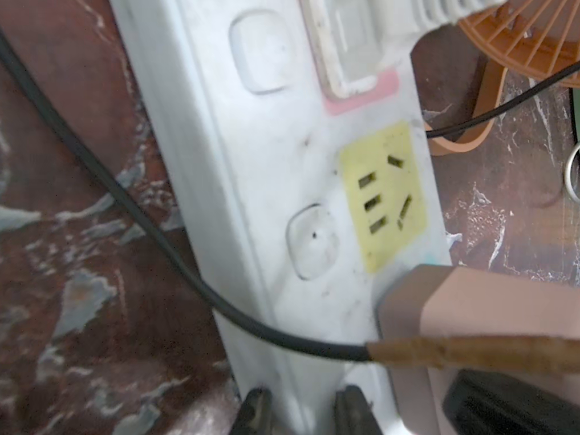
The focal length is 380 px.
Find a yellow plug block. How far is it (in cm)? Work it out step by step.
Position in the image: (380, 177)
Opposite edges: (372, 135), (396, 253)
Size in pixels = sqrt((396 - 372)^2 + (253 - 135)^2) = 120 px
Actual size: about 3.3 cm
Distance = focal length * actual size / size in pixels = 380 * 3.3 / 120 = 10.4 cm
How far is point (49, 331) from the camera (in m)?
0.081
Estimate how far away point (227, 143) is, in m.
0.079
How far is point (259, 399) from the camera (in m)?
0.087
